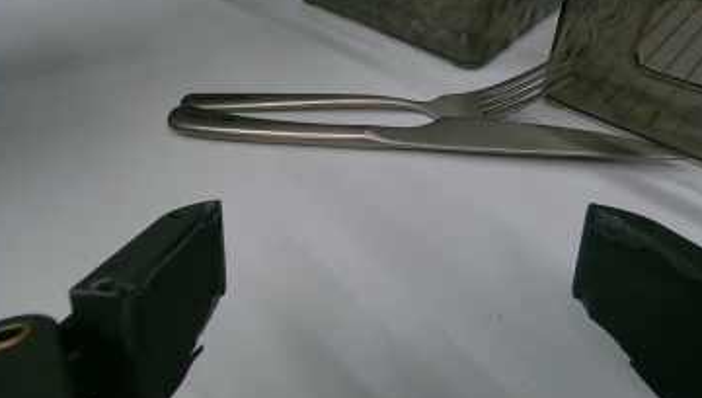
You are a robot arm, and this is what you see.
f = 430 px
[request] Could you estimate how far the surface at 519,157 is from the camera? Use inches. No need to be exact. Use a full sentence.
[reply] Looking through the camera, the surface at 519,157 is about 7 inches away.
[request] How far away from the viewer does the surface at 562,393 sit? Use inches. No need to be exact. Use a full sentence.
[reply] The picture puts the surface at 562,393 at a depth of 5 inches.
[request] the surface at 16,22 or the surface at 242,180 nearer to camera
Use a full sentence.
[reply] Of the surface at 16,22 and the surface at 242,180, the one in front from the camera's view is the surface at 242,180.
[request] Work out how far the surface at 100,176 is from the camera's viewpoint. Use inches. No need to be exact. Use a full sentence.
[reply] The surface at 100,176 lies at roughly 8 inches from the camera.
[request] For this image, determine the depth of the surface at 184,252. Use inches. No need to be exact. Use a full sentence.
[reply] The range from the camera to the surface at 184,252 is 3 inches.
[request] How far is the surface at 601,260 from where the picture was taken? Use inches. No need to be exact. Use a full sentence.
[reply] Relative to the camera, the surface at 601,260 sits at a depth of 3 inches.
[request] Estimate, in the real 3D scene, the distance from the surface at 16,22 to the surface at 100,176. Use inches. No need to be exact. Use a full sentence.
[reply] A straight line from the surface at 16,22 to the surface at 100,176 would be 9 inches long.
